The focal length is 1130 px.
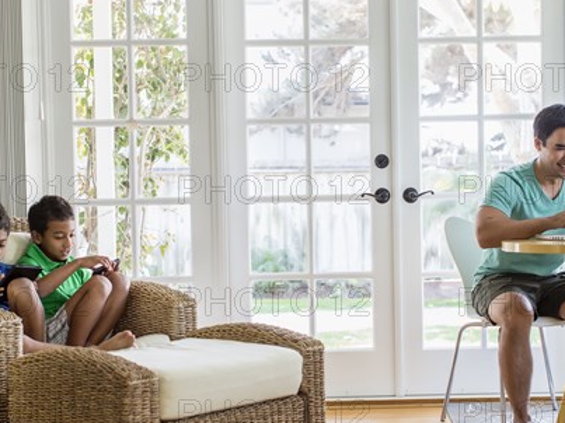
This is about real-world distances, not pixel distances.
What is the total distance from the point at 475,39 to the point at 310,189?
0.91m

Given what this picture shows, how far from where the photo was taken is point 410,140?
4671mm

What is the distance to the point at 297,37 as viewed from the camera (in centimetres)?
465

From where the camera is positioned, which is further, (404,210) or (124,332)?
(404,210)

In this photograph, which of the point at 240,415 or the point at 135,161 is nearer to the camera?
the point at 240,415

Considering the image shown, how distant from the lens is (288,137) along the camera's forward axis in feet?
15.3

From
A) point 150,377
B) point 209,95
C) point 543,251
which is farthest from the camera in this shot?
point 209,95

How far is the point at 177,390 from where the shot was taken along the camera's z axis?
9.59 ft

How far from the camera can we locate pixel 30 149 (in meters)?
4.46

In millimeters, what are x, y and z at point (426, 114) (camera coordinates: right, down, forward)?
(596, -402, 4675)

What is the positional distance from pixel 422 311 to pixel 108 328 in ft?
4.85

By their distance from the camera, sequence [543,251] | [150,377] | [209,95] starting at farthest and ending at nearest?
1. [209,95]
2. [543,251]
3. [150,377]

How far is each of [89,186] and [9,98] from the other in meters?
0.48

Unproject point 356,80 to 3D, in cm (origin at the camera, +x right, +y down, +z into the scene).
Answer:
(31, -54, 467)

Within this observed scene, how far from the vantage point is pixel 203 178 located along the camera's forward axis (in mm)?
4615

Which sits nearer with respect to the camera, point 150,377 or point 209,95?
point 150,377

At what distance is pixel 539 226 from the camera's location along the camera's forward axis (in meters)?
3.71

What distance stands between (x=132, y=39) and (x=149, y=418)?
83.0 inches

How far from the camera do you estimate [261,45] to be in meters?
4.64

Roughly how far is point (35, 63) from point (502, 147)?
6.28 ft

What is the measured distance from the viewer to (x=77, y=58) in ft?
15.2

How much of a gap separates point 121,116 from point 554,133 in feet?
5.71

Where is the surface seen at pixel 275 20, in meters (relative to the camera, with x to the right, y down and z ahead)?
(-0.03, -0.78, 4.65)
